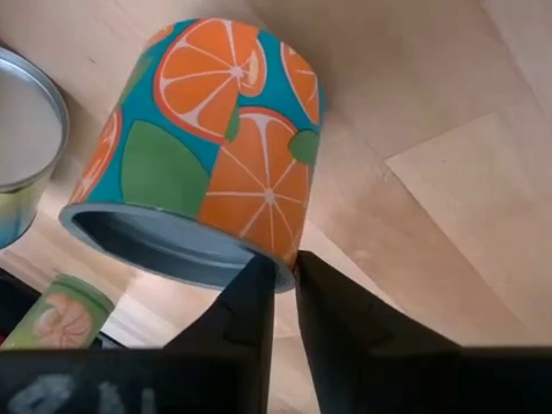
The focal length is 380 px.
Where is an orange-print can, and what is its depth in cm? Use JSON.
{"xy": [189, 202], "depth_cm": 7.8}
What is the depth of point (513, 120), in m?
0.10
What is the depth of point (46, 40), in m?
0.15
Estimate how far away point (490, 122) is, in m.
0.11
